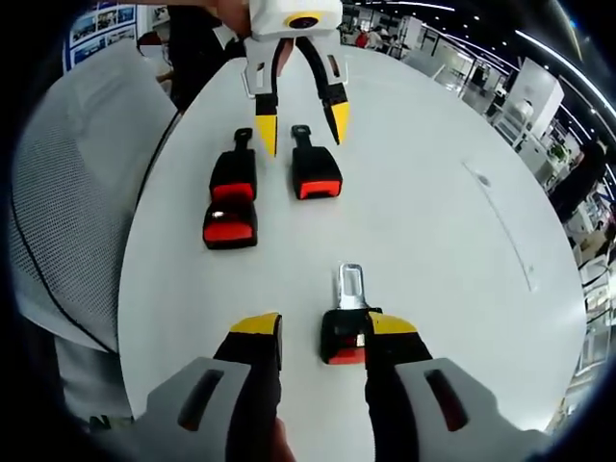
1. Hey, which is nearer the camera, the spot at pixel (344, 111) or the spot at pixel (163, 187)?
The spot at pixel (344, 111).
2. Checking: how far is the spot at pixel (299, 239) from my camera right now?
20.5 centimetres.
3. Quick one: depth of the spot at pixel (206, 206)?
21.2 centimetres.
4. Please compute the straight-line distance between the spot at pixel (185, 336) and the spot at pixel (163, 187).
19.8 centimetres.
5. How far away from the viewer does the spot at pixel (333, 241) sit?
20.9 centimetres.
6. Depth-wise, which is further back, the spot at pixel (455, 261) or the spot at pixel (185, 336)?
The spot at pixel (455, 261).
